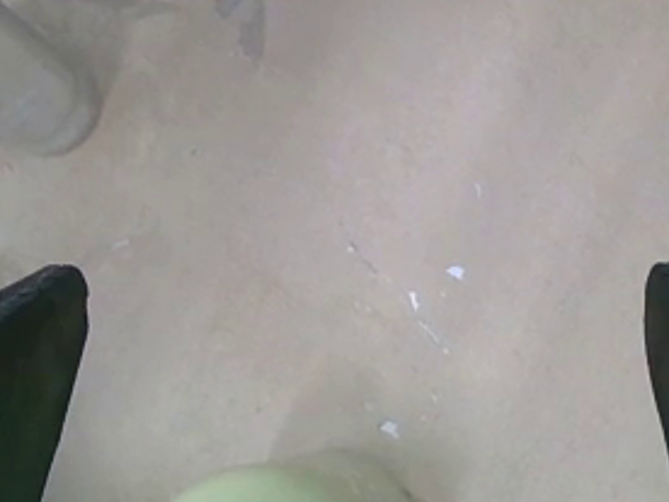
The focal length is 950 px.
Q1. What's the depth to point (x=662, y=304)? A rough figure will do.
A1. Roughly 5 in.

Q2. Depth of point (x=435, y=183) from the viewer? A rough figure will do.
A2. Roughly 17 in.

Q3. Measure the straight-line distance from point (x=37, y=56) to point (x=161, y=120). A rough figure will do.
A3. Roughly 3 in.

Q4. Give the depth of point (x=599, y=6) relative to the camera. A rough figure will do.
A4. Roughly 16 in.

